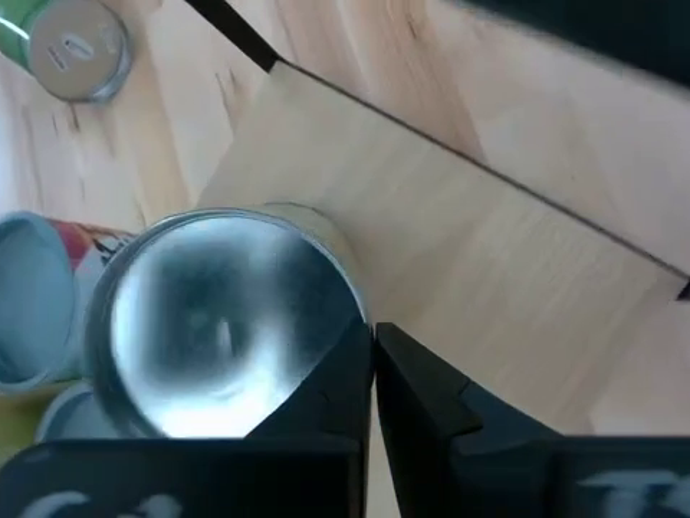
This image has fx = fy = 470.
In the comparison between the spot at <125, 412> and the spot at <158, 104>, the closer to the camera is the spot at <125, 412>.
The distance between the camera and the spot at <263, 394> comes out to 4.9 inches.
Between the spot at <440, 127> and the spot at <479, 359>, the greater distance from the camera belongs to the spot at <440, 127>.
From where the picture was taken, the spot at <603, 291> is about 6.7 inches away.
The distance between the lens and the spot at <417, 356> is 3.4 inches.
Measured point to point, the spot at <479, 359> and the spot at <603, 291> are 2.0 inches apart.
